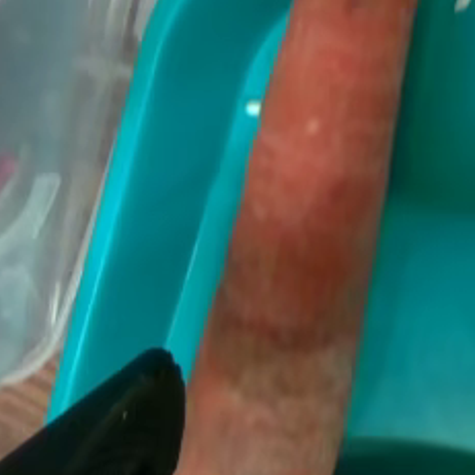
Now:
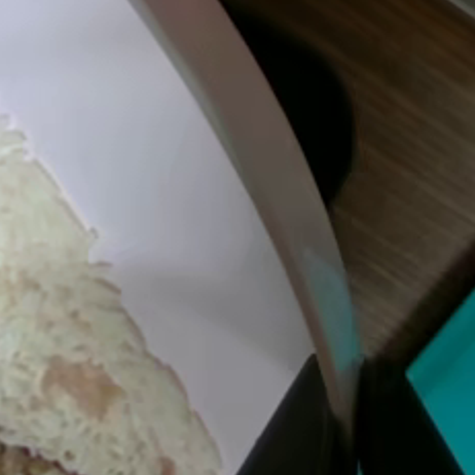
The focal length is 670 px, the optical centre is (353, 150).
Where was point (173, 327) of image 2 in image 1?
out of view
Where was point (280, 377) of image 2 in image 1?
out of view
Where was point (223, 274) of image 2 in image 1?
out of view
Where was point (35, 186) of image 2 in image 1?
out of view
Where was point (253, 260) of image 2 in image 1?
out of view
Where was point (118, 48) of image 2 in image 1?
out of view
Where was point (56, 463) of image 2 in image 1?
out of view
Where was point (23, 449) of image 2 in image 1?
out of view
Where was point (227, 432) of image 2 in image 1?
out of view
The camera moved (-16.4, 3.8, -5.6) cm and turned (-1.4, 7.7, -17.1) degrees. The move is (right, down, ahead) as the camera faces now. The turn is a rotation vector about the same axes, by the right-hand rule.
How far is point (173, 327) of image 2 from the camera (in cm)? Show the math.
Match in image 1: out of view, so can't triangulate
Depth by eye ~ 10.5 cm
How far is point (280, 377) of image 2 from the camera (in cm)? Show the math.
Match in image 1: out of view, so can't triangulate
Depth by eye ~ 10.2 cm
